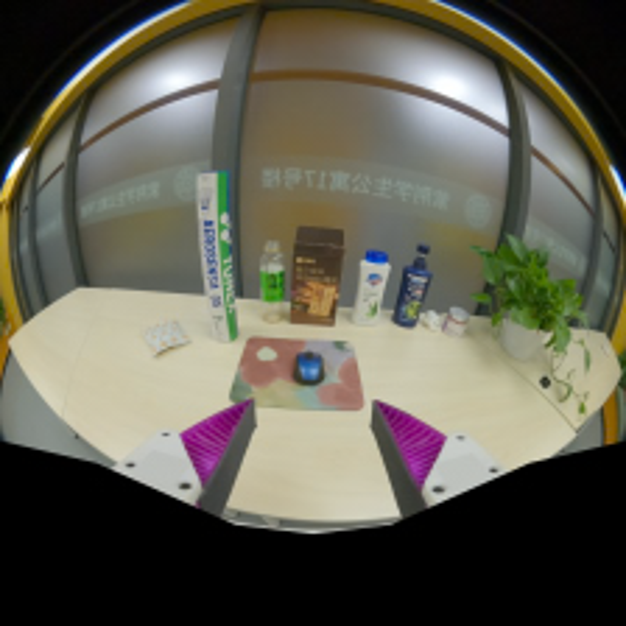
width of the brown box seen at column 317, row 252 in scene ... 10.6 cm
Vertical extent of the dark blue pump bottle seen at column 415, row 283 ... 17.9 cm
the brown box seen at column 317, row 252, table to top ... 24.3 cm
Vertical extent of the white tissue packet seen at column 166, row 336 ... 2.7 cm
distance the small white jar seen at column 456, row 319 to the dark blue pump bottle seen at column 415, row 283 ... 17.4 cm
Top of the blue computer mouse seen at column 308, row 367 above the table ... 4.5 cm
